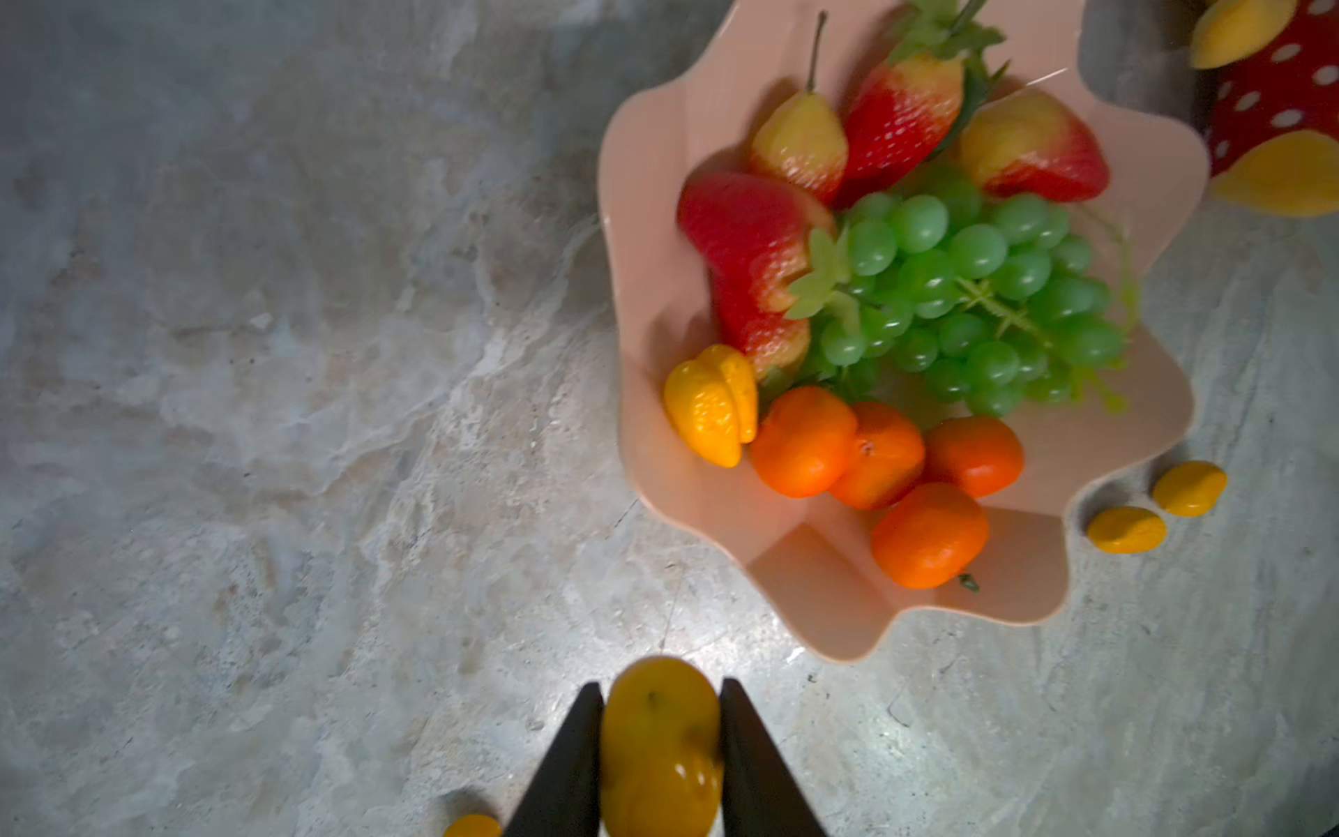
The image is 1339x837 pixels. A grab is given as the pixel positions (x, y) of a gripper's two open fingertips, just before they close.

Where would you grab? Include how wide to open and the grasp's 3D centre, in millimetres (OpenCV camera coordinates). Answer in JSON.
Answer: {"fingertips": [[1107, 488], [1107, 565]], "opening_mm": 43, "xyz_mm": [262, 53, 274]}

